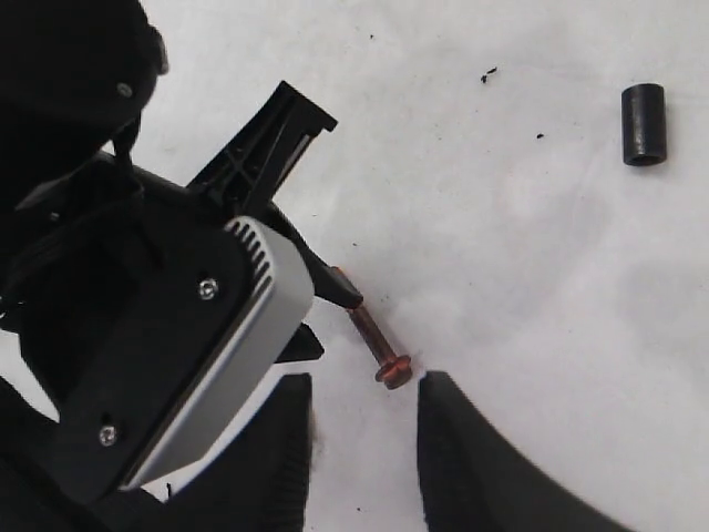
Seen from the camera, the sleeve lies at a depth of 233 mm.
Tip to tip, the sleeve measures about 35 mm.
